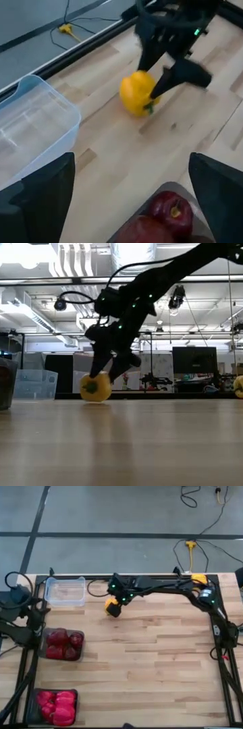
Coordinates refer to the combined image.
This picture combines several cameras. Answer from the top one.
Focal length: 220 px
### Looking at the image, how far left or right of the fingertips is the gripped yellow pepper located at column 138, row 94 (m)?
0.036 m right or so.

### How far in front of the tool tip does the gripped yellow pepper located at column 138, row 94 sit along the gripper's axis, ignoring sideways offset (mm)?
That'd be 314 mm.

